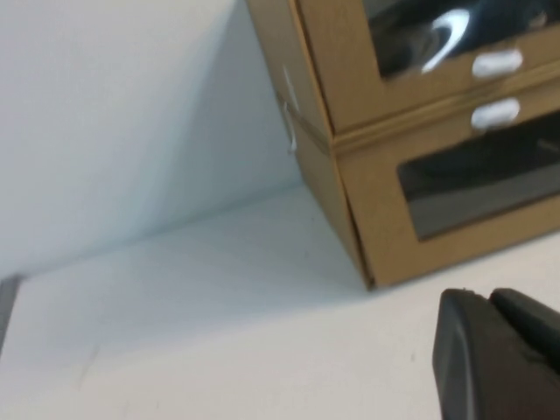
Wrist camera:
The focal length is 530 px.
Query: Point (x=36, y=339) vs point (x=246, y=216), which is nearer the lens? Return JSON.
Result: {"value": "point (x=36, y=339)"}
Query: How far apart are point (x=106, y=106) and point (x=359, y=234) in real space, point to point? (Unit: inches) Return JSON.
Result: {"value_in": 16.4}
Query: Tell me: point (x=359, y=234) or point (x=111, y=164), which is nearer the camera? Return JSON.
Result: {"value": "point (x=359, y=234)"}
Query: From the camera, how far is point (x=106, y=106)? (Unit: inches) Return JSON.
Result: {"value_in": 27.7}
